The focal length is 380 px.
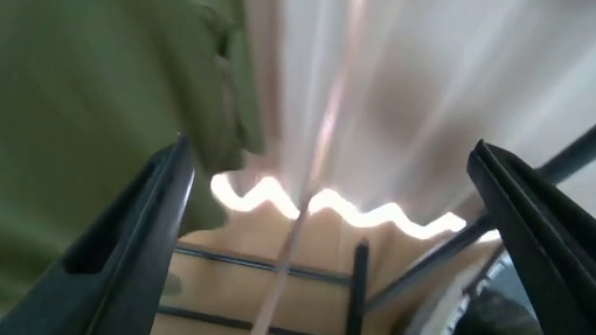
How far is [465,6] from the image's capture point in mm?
469

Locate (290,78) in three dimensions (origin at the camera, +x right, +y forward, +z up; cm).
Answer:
(-1.1, 61.2, 14.2)

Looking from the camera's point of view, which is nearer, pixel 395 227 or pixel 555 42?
pixel 555 42

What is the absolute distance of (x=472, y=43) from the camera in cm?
52.2

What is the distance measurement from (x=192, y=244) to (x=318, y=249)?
334mm

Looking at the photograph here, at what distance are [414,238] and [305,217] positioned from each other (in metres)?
0.315

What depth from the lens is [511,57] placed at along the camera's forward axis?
0.538 m

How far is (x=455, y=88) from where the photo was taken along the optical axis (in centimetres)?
61.1

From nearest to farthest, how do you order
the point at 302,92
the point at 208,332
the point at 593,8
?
the point at 593,8 → the point at 302,92 → the point at 208,332

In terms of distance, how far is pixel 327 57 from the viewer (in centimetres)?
56.5

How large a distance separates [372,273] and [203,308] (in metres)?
0.444

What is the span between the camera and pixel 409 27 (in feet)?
1.650

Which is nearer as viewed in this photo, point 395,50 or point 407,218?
point 395,50

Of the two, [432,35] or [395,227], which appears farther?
[395,227]

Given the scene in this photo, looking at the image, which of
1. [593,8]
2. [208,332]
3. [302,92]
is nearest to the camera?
[593,8]

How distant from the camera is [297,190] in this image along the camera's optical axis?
3.351 ft

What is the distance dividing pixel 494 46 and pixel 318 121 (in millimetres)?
323

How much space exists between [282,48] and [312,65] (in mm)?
57

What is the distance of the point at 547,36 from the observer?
0.501 m

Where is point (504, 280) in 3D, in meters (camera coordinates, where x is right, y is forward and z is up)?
(0.459, 0.830, -0.252)

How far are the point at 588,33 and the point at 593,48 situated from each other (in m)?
0.035

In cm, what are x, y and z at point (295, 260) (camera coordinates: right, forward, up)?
(-0.7, 101.4, -24.9)

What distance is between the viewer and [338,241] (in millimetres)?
1046
